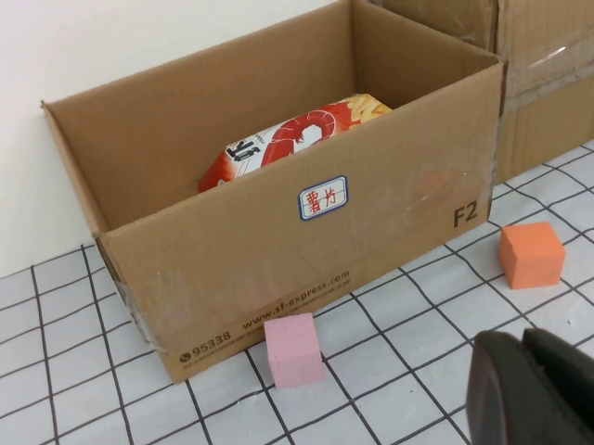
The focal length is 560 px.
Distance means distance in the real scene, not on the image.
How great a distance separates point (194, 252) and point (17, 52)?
0.241 metres

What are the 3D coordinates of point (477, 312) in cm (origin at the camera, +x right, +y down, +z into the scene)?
(13.9, 6.3, 42.6)

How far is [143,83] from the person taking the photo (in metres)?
0.486

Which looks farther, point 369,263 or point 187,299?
point 369,263

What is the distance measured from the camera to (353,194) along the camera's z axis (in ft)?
1.278

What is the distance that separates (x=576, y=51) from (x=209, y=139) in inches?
13.05

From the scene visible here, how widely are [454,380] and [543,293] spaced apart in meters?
0.108

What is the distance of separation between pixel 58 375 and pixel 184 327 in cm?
13.4

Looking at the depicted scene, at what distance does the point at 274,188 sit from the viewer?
1.157 feet

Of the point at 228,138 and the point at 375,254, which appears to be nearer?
the point at 375,254

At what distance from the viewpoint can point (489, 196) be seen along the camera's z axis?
0.480m

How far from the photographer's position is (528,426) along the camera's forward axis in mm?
77

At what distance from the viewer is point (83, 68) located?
475 mm

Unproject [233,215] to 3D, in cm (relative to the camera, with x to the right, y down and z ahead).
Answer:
(-3.7, -0.9, 34.9)

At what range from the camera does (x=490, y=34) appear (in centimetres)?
42.8

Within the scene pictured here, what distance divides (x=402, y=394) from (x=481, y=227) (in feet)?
0.605

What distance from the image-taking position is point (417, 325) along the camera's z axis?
0.425 m

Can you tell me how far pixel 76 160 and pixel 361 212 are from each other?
260mm

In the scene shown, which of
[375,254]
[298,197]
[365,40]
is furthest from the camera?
[365,40]

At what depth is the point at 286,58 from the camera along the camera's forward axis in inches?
21.10

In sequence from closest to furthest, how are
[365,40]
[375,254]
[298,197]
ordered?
[298,197], [375,254], [365,40]

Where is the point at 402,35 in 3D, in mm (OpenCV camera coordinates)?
(95, -171, 494)

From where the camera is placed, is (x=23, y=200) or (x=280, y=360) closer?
(x=280, y=360)
